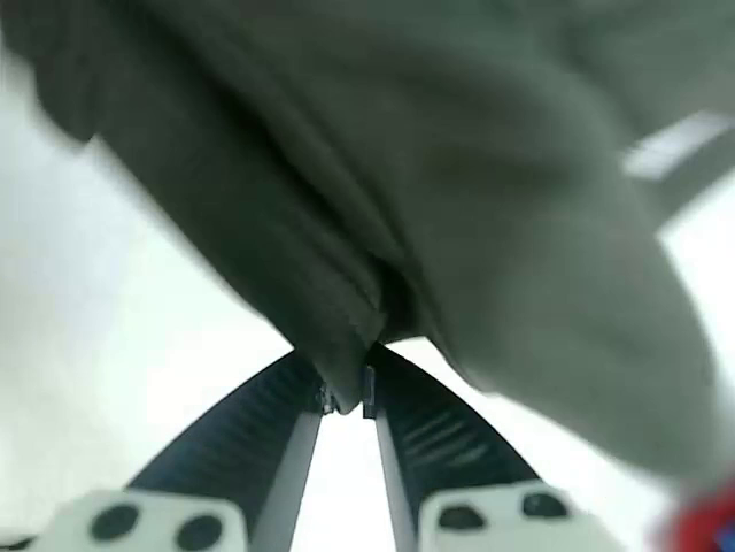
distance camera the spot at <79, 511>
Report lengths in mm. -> 72
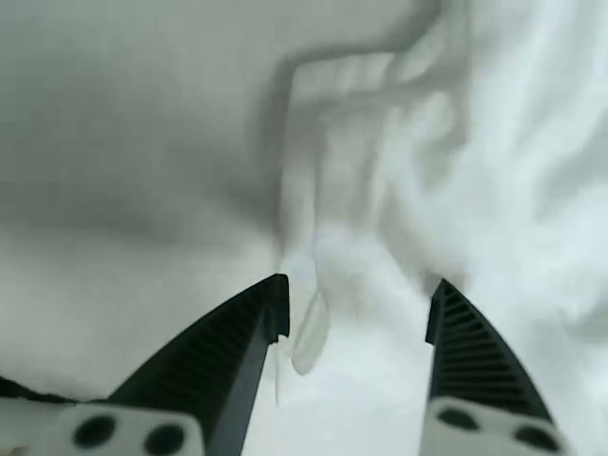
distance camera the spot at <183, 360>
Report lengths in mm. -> 93
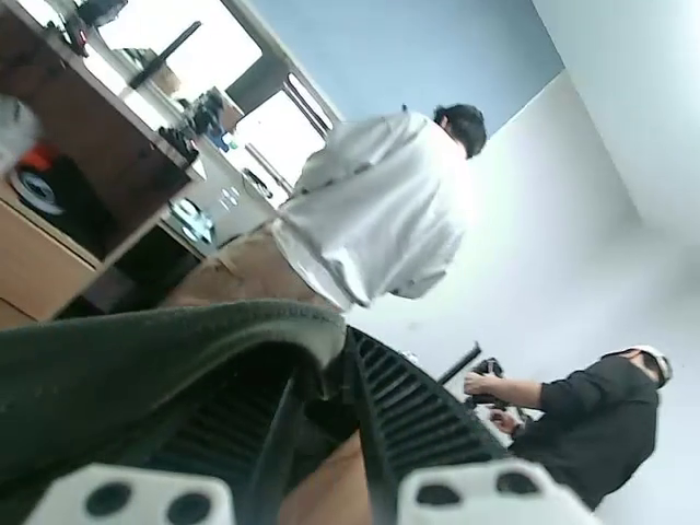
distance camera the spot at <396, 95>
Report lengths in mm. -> 2721
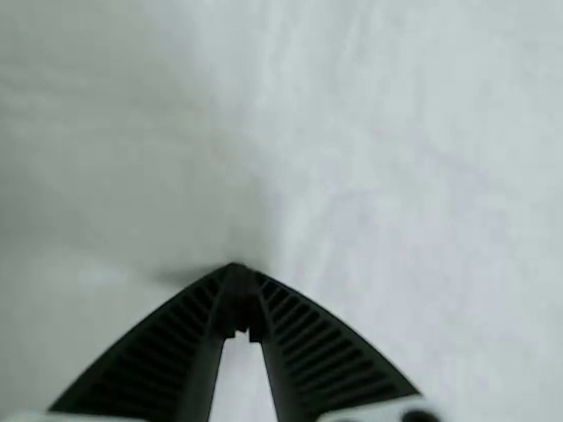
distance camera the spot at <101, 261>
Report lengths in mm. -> 133
